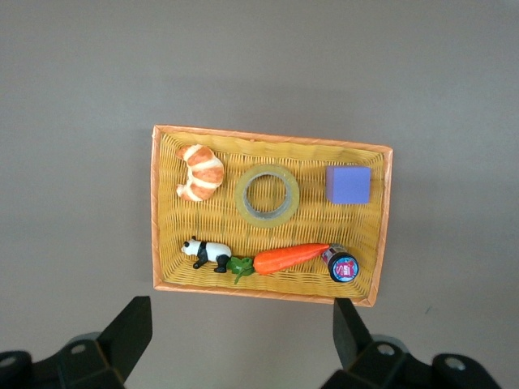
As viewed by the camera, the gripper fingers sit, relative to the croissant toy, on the right.
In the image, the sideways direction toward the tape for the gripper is right.
